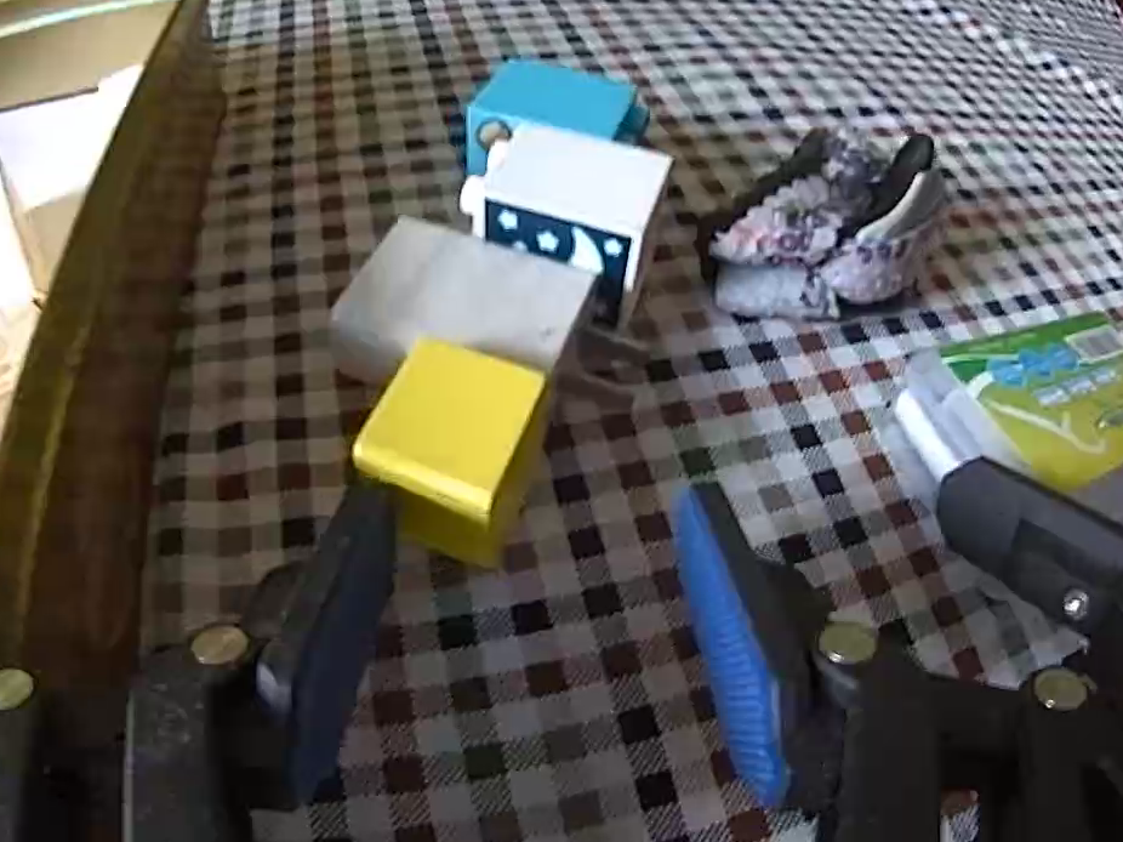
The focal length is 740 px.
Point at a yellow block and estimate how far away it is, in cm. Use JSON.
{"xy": [451, 445], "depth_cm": 11.5}
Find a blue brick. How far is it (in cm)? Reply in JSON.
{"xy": [554, 100], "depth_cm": 18.3}
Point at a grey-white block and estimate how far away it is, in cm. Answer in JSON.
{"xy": [463, 294], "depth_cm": 14.7}
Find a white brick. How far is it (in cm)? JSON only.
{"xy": [573, 209], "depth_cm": 15.4}
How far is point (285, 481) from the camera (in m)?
0.14
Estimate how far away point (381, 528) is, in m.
0.10
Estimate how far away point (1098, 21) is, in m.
0.39
